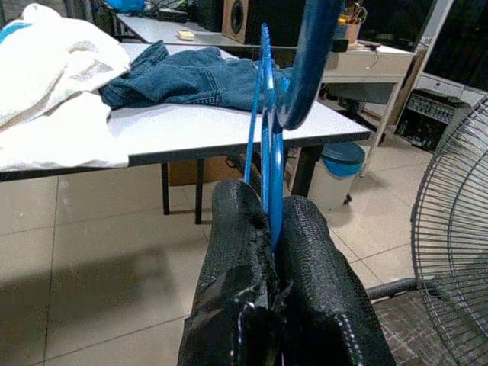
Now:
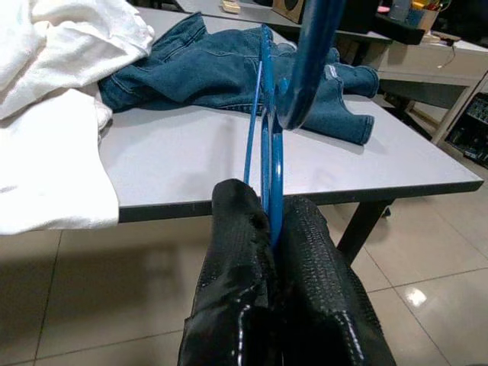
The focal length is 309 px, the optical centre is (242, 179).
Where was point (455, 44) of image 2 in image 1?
[378, 49]
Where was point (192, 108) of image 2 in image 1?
[164, 105]
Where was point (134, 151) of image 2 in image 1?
[130, 129]
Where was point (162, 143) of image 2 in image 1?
[148, 124]
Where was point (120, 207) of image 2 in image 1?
[129, 155]
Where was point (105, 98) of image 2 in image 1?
[104, 100]
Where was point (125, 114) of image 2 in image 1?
[118, 111]
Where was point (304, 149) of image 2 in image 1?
[245, 122]
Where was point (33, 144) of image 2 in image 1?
[69, 124]
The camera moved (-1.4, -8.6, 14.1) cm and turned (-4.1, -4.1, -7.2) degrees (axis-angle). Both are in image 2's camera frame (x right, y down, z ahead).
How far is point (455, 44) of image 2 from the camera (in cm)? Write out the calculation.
In image 1: (378, 49)
Lens distortion: small
Without the rotation = (378, 49) rotated by (4.1, 4.1, 7.2) degrees = (428, 38)
Shift in x = 428 − 455 = -27 px
Pixels from centre = 428 − 242 = 186 px
Depth = (focal length × move right − pixels from centre × move ahead) / shift = (309 × (-1.4) − 186 × 14.1) / (-27) = (-432.6 − 2622.6) / (-27) = -3055.2 / (-27) = 113.2 cm
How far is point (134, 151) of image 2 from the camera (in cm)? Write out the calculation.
In image 1: (130, 129)
Lens distortion: small
Without the rotation = (130, 129) rotated by (4.1, 4.1, 7.2) degrees = (161, 95)
Shift in y = 95 − 151 = -56 px
Pixels from centre = 95 − 179 = -84 px
Depth = (focal length × move down − pixels from centre × move ahead) / shift = (309 × (-8.6) − (-84) × 14.1) / (-56) = (-2657.4 − (-1184.4)) / (-56) = -1473 / (-56) = 26.3 cm
